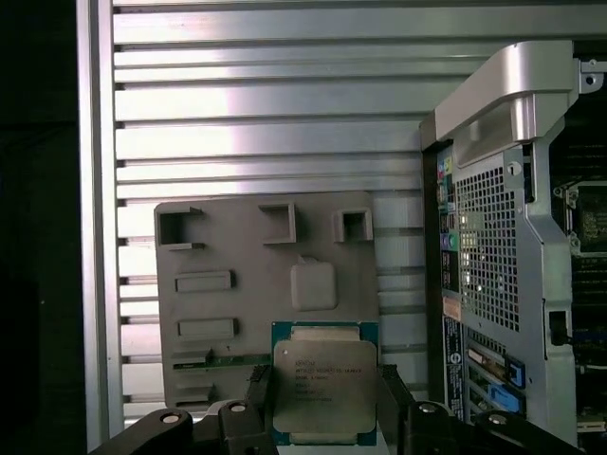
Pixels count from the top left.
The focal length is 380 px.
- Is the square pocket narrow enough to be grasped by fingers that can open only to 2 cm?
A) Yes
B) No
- B
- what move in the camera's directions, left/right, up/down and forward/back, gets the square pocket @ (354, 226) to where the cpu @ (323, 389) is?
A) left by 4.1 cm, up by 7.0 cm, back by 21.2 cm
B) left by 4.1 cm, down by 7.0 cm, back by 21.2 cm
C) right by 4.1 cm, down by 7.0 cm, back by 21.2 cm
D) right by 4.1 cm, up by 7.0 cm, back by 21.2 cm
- B
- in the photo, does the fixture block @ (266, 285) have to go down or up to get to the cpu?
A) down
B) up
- A
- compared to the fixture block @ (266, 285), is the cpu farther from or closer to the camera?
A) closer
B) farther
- A
